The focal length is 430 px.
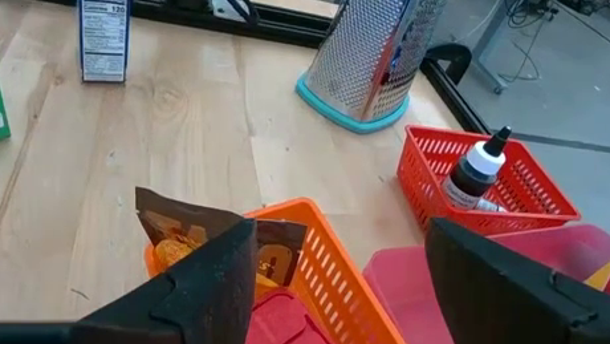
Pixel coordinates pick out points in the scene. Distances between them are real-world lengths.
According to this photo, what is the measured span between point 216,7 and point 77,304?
42.5 centimetres

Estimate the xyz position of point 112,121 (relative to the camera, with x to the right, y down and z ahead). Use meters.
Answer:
(-0.176, -0.046, 0.387)

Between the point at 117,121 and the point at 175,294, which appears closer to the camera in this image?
the point at 175,294

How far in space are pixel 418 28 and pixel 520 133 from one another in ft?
7.84

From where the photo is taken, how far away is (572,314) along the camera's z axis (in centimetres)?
6.1

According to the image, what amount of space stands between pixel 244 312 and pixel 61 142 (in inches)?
12.78

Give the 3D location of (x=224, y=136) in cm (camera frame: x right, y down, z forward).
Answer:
(-7.9, -3.5, 42.0)

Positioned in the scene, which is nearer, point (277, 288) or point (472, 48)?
point (277, 288)

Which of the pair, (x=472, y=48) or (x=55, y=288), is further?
(x=472, y=48)

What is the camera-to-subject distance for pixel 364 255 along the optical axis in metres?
0.36

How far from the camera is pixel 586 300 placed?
65 millimetres

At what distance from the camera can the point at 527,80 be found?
3.19m

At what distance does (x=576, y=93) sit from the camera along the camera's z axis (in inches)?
129.96

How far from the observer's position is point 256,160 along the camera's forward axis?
410 mm

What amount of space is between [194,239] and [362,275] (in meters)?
0.13

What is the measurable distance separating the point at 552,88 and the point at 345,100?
3.36 m

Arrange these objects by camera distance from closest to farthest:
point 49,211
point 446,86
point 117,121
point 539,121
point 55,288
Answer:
point 55,288 → point 49,211 → point 117,121 → point 446,86 → point 539,121

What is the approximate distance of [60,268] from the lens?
0.28 meters

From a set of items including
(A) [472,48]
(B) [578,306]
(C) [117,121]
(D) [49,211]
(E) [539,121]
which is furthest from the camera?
(A) [472,48]

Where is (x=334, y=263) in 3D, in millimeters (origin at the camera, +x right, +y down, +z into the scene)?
(19, 59, 277)

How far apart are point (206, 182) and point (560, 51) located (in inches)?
174.94

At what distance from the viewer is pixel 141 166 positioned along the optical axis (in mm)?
359

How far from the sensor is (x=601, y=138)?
2.84 metres
